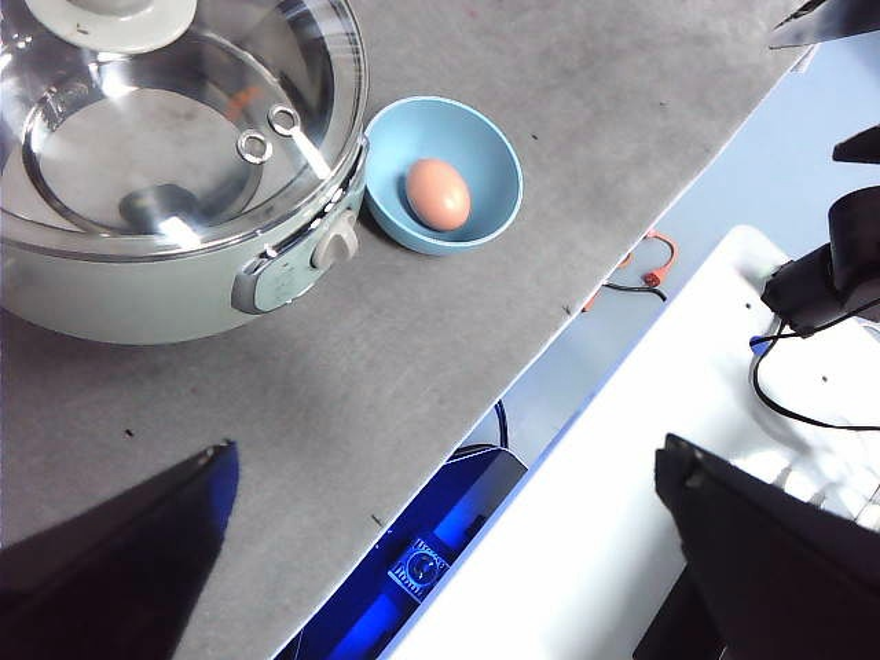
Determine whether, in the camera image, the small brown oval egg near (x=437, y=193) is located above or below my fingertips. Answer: above
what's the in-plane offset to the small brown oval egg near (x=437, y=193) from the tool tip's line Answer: left by 0.009 m, up by 0.005 m
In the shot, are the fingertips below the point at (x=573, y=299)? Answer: yes
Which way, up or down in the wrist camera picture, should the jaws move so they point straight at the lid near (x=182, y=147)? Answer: up
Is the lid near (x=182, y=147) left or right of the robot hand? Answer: left
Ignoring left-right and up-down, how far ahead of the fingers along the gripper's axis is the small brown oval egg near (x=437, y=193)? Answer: roughly 0.355 m
